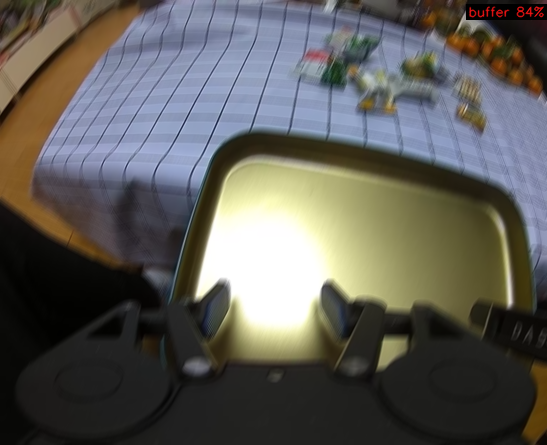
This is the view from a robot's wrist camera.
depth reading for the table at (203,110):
282 millimeters
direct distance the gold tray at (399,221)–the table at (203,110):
239 millimeters
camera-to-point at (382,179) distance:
220 millimeters
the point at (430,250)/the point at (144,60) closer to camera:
the point at (430,250)
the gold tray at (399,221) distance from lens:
207 millimeters
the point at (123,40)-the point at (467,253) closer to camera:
the point at (467,253)
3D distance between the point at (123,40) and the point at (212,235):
428 millimeters
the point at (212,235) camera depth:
202 millimeters
